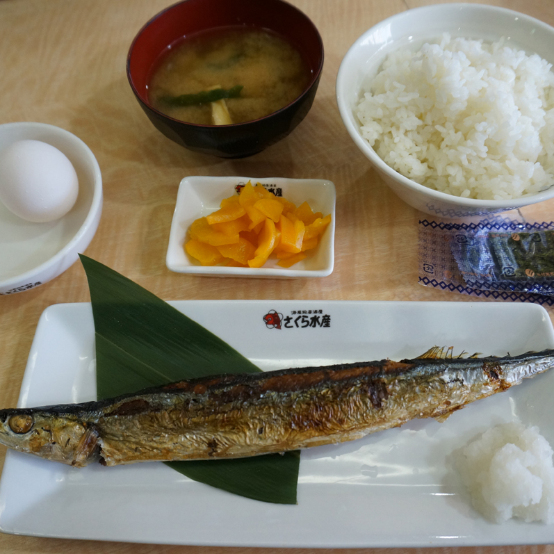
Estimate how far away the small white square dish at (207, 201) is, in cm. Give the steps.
Opposite edges: (170, 225), (335, 229)
Actual span: about 9.6 cm
Span in pixels = sqrt((335 - 170)^2 + (229 - 225)^2) = 165 px
Focal length: about 560 px
Distance from the camera = focal length * actual span / span in pixels = 560 * 9.6 / 165 = 32.6 cm
